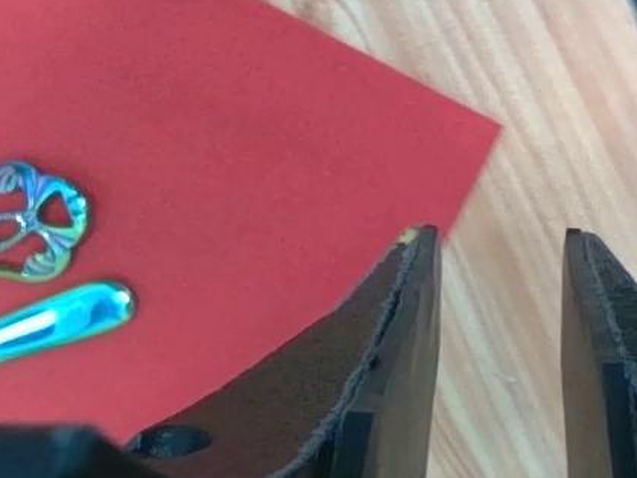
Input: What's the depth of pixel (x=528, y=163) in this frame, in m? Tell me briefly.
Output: The distance between the lens and pixel (x=528, y=163) is 0.192 meters.
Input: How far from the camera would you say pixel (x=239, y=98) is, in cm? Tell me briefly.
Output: Measured from the camera, pixel (x=239, y=98) is 20.4 centimeters away.
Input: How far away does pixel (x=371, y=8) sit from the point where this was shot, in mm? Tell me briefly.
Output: The depth of pixel (x=371, y=8) is 193 millimeters.
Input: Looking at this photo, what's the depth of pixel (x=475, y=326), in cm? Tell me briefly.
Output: Pixel (x=475, y=326) sits 20.4 centimeters from the camera.
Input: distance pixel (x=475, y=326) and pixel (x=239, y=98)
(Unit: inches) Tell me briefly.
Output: Pixel (x=475, y=326) and pixel (x=239, y=98) sit about 2.6 inches from each other.
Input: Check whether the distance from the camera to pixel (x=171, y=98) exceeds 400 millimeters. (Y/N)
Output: N
